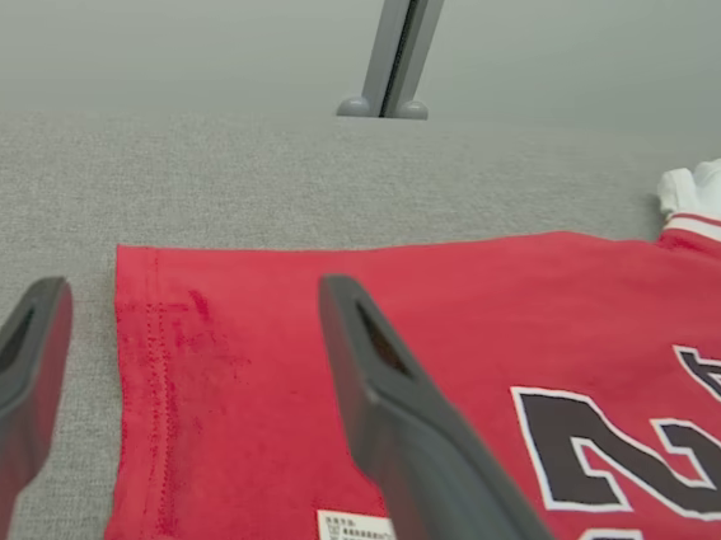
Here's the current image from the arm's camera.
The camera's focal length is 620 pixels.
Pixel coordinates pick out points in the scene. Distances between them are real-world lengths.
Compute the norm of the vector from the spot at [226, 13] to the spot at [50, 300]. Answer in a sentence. The Euclidean distance from the spot at [226, 13] to the spot at [50, 300] measures 26.0 inches.
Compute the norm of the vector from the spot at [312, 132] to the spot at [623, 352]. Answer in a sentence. The Euclidean distance from the spot at [312, 132] to the spot at [623, 352] measures 9.1 inches.
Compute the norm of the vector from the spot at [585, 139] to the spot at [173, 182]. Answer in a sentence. The Euclidean distance from the spot at [585, 139] to the spot at [173, 182] measures 11.8 inches.
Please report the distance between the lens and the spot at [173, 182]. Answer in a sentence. The camera sees the spot at [173, 182] at a depth of 12.9 inches.
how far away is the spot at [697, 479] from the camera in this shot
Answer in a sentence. From the lens, the spot at [697, 479] is about 9.6 inches away.
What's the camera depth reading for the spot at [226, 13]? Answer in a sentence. The z-distance from the camera to the spot at [226, 13] is 26.5 inches.
